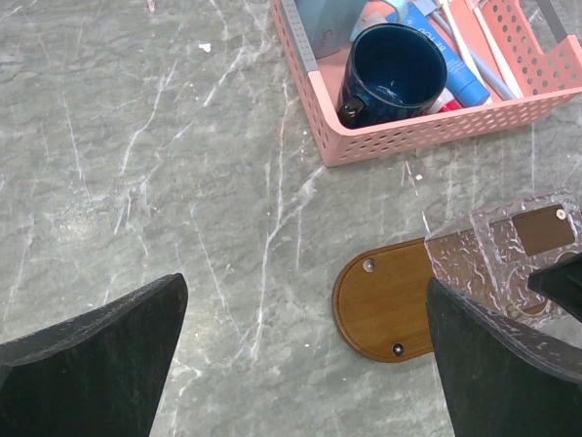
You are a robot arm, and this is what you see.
- Drag the blue toothpaste tube horizontally toward the nearest side edge of the frame. Which of its sides is at the back, left or right?
- Left.
- With x increasing rightward, is the step dx from the dark-blue mug to the image centre positive?
- No.
- Suppose the lens faces north horizontally: is the blue toothpaste tube more to the west or east of the image centre?
- East.
- Nudging the dark-blue mug so it sits further from the image's vertical centre line means moving it which way, left or right?
- Right.
